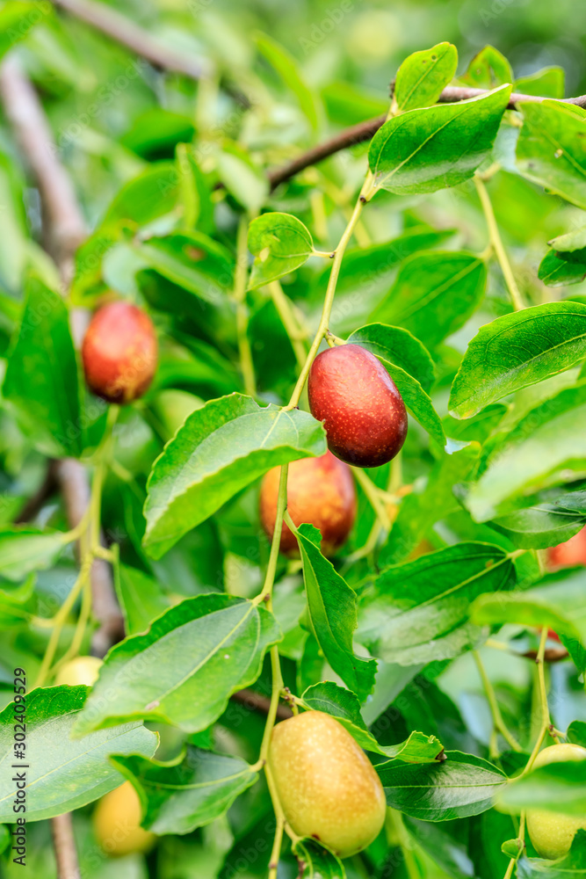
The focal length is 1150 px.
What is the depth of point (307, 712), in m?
0.275
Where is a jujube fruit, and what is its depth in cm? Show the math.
Position in the image: (326, 783)
Endpoints: (291, 718), (361, 850)
Size in pixels = sqrt((361 - 291)^2 + (850 - 718)^2) = 149 px
Physical size: about 3.5 cm
Depth = focal length * physical size / size in pixels = 1150 * 3.5 / 149 = 27.0 cm
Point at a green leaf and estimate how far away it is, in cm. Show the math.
Position in the image: (182, 665)
Endpoints: (75, 729), (271, 616)
Size in pixels = sqrt((271 - 75)^2 + (729 - 616)^2) = 226 px
Physical size: about 4.9 cm
Depth = focal length * physical size / size in pixels = 1150 * 4.9 / 226 = 24.9 cm
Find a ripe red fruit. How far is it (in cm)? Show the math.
Position in the image: (357, 405)
Endpoints: (330, 348), (384, 463)
Size in pixels = sqrt((384 - 330)^2 + (463 - 348)^2) = 127 px
Physical size: about 2.9 cm
Depth = focal length * physical size / size in pixels = 1150 * 2.9 / 127 = 26.3 cm
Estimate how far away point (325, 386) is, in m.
0.264
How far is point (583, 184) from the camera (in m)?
0.262
